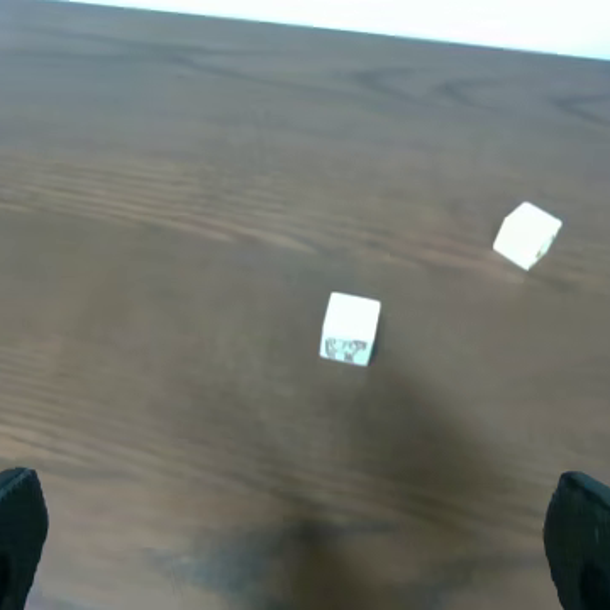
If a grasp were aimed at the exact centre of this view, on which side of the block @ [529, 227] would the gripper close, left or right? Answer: left
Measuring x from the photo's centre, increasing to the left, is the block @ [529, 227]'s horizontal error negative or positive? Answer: negative
